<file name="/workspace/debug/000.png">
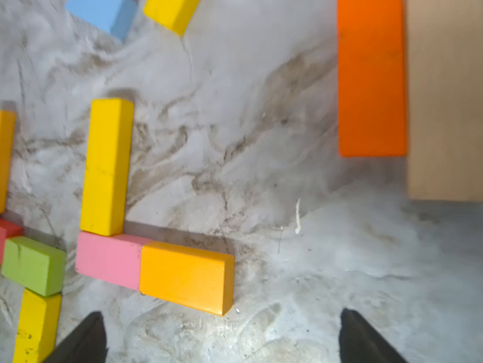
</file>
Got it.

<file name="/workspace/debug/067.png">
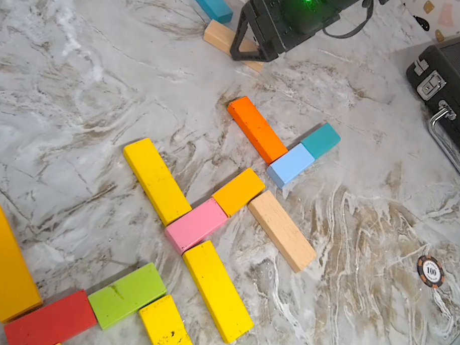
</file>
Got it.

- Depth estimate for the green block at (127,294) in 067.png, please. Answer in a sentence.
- The green block at (127,294) in 067.png has a depth from the camera of 29.9 cm.
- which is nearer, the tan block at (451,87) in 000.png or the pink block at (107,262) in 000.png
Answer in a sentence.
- Looking at the tan block at (451,87) in 000.png and the pink block at (107,262) in 000.png, what sits nearer the lens is the tan block.
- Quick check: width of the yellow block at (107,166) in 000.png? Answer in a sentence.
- For the yellow block at (107,166) in 000.png, the width is 3.2 cm.
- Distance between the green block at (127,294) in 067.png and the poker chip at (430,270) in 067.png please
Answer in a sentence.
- The real-world distance between the green block at (127,294) in 067.png and the poker chip at (430,270) in 067.png is approximately 37.1 cm.
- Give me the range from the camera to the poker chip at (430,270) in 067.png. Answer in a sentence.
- From where the picture was taken, the poker chip at (430,270) in 067.png is about 44.3 cm away.
